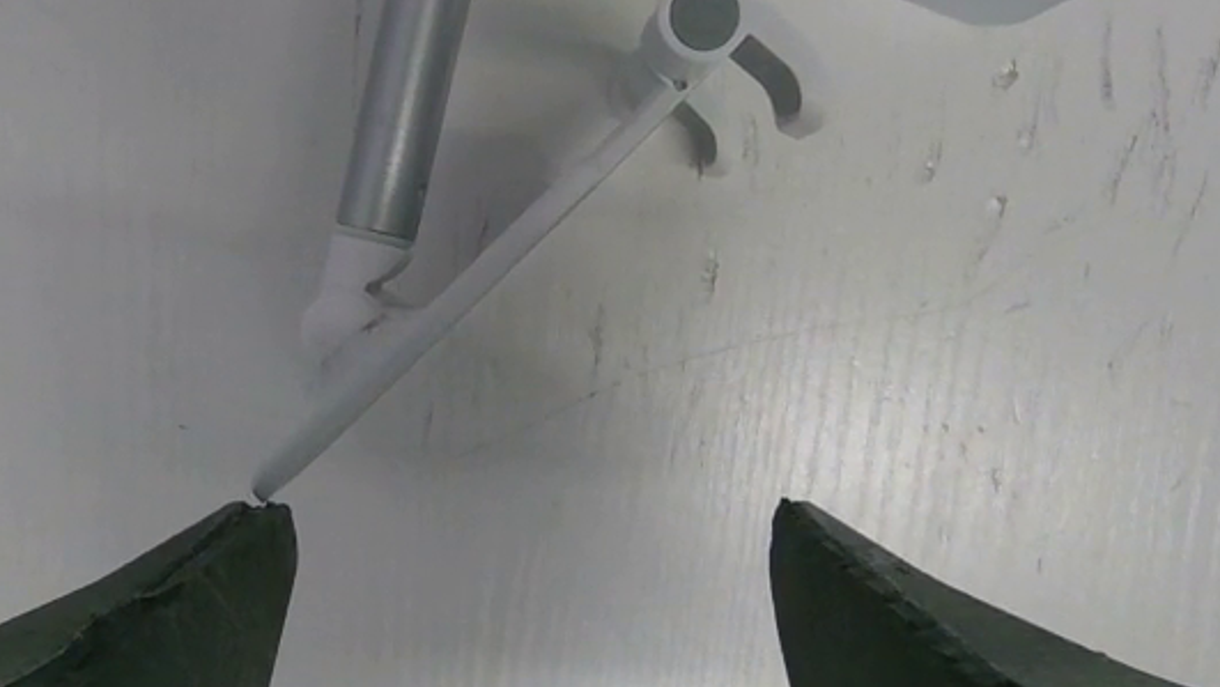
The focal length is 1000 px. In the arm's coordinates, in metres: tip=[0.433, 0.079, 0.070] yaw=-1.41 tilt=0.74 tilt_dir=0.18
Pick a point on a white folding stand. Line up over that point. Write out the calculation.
White folding stand: pixel (414, 63)
Where the gripper would land: (533, 452)
Gap right in the image ≈ -0.017 m
Gap up in the image ≈ 0.067 m
Image right, in the arm's axes = (cos(yaw), sin(yaw)) = (cos(-1.41), sin(-1.41)) = (0.160, -0.987)
Image up, in the arm's axes = (-sin(yaw), cos(yaw)) = (0.987, 0.160)
Move = gap right * image right + gap up * image up = -0.017 * (0.160, -0.987) + 0.067 * (0.987, 0.160) = (0.063, 0.027) m
New position = tip + move = (0.433, 0.079) + (0.063, 0.027) = (0.496, 0.106) m
Distance to move = sqrt(0.063^2 + 0.027^2) = 0.069 m
Lined up before moving (within 0.02 m)? 0.069 >= 0.02, so no
